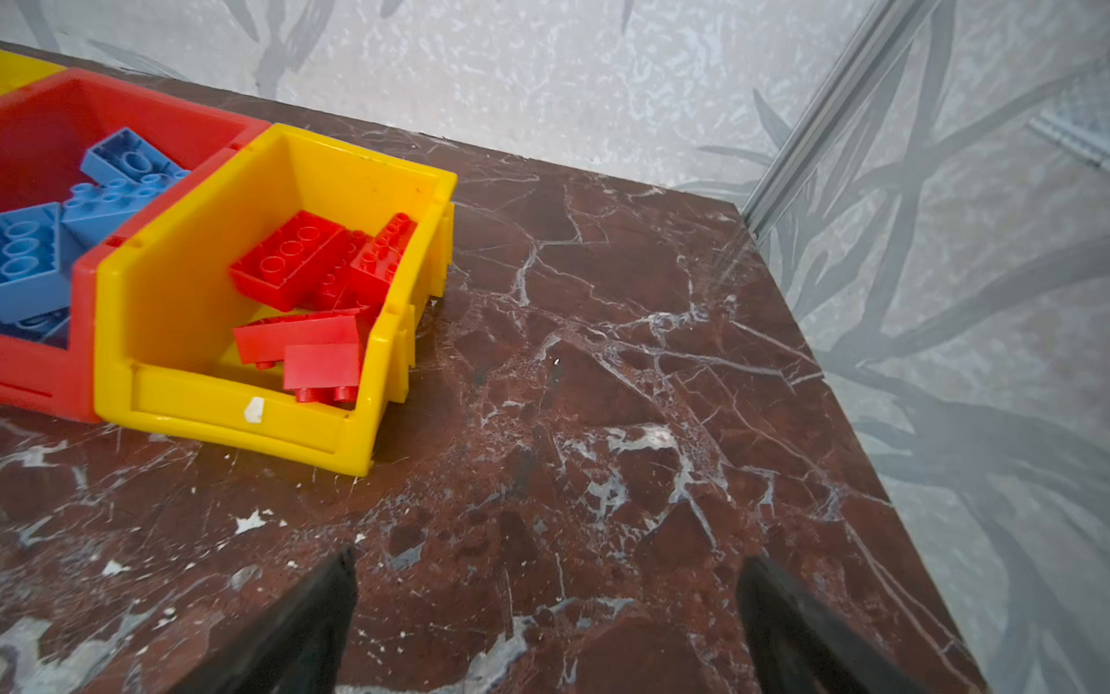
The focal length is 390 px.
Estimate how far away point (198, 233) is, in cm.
19.5
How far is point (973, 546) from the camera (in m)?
0.277
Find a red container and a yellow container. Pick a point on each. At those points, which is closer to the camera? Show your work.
Red container: at (75, 107), depth: about 23.6 cm
Yellow container: at (175, 384), depth: about 17.5 cm
Comparison: 17.5 < 23.6
Closer to the camera: yellow container
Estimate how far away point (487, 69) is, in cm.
41.9
